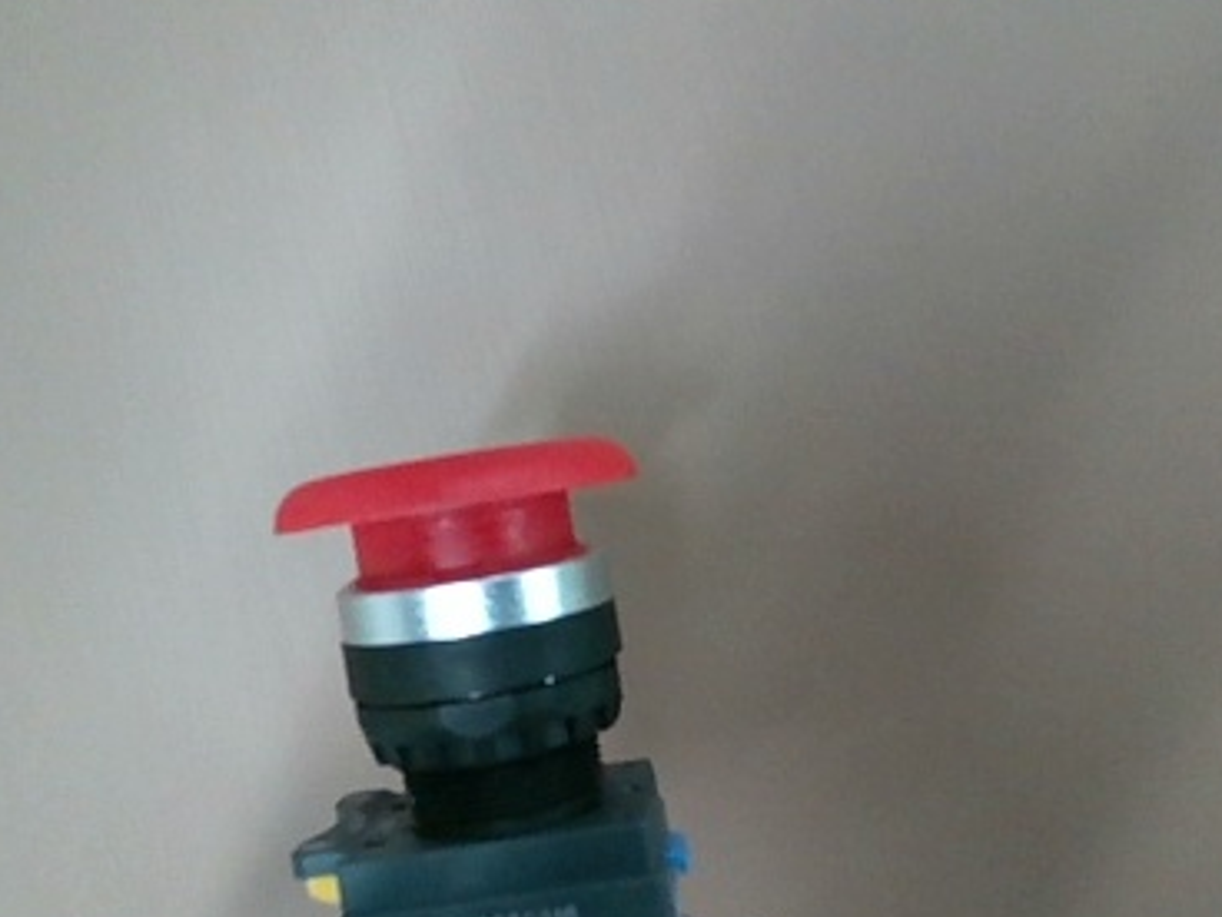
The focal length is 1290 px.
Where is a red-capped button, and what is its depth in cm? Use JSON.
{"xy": [453, 516], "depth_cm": 13.0}
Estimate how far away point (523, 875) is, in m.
0.13
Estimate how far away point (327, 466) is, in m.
0.22
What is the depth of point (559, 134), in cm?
21.5
